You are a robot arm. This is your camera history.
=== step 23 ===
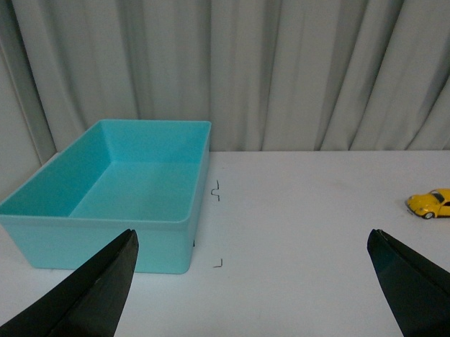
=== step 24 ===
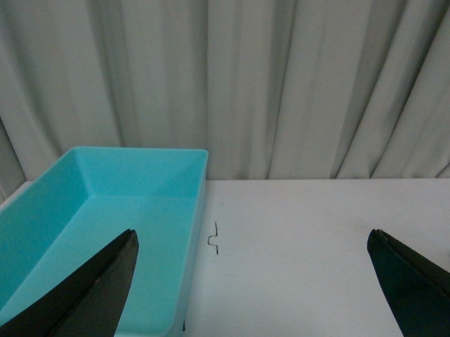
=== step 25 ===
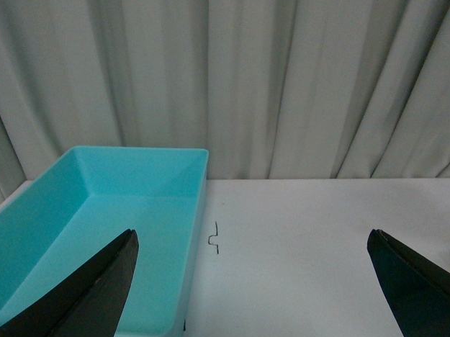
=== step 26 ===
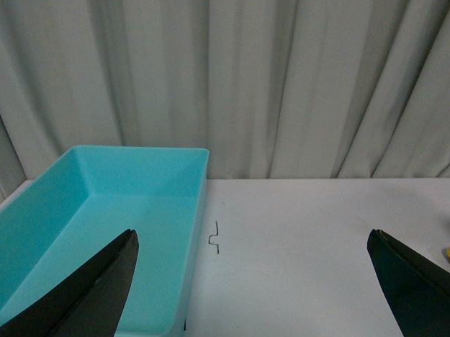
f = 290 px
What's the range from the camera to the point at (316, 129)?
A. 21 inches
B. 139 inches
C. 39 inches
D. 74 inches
A.
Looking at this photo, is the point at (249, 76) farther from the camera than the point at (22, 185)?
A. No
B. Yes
A.
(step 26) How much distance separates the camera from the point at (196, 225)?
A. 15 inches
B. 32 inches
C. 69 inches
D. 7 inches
A.
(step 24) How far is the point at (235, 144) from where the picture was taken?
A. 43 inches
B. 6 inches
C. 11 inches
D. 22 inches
D.
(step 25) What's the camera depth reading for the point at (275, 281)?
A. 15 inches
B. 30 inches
A.
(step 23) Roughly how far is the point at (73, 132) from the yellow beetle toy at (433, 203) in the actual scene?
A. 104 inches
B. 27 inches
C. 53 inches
B.
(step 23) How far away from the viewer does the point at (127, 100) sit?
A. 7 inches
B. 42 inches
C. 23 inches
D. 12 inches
C.
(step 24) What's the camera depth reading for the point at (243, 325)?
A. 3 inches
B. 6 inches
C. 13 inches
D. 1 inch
C.
